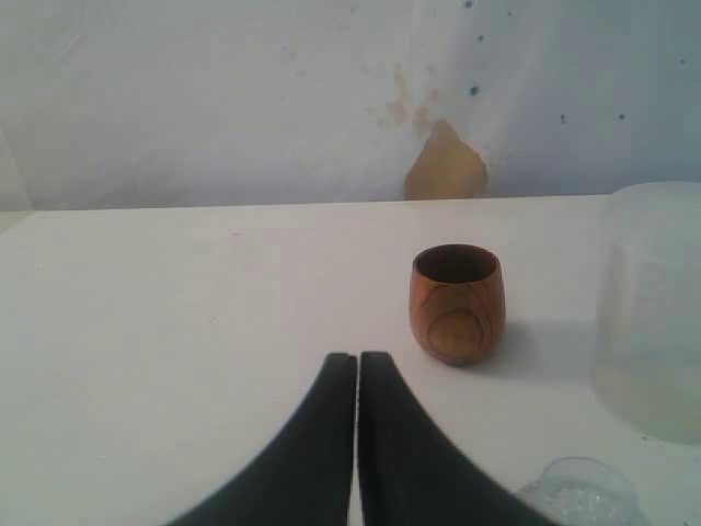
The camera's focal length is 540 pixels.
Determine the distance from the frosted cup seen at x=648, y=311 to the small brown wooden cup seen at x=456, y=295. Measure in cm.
about 12.3cm

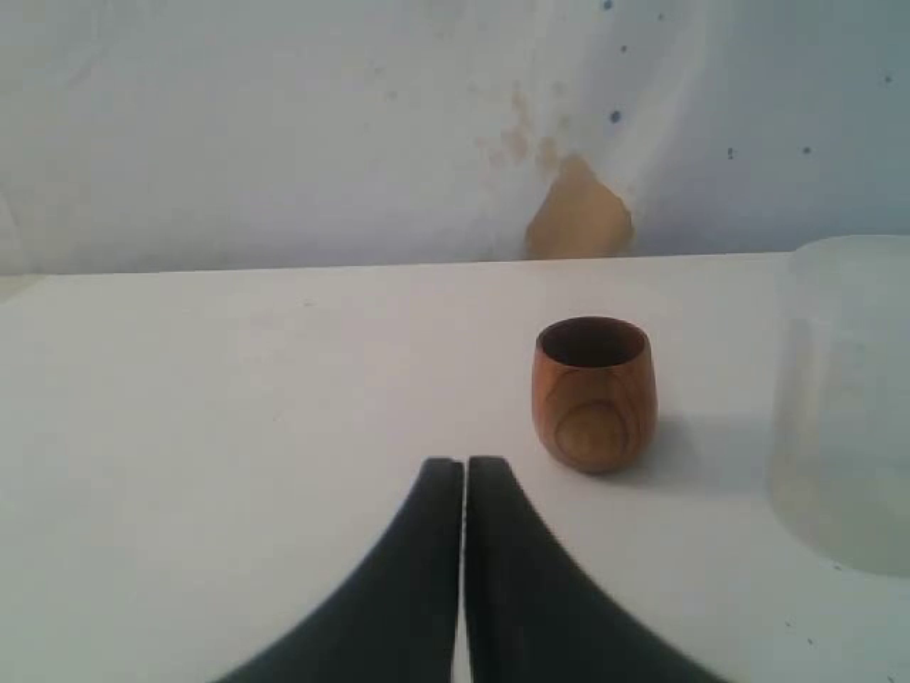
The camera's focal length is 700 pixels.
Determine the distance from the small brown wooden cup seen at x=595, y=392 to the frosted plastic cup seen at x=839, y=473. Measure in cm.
about 14.9cm

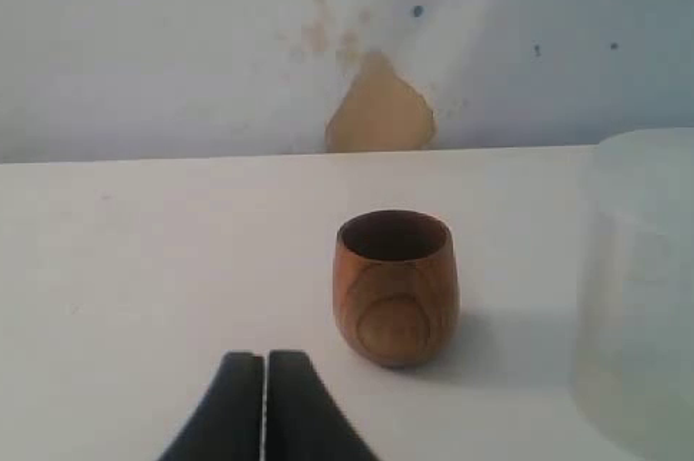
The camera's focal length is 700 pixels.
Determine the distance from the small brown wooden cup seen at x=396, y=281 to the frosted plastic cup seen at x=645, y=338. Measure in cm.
about 16.3cm

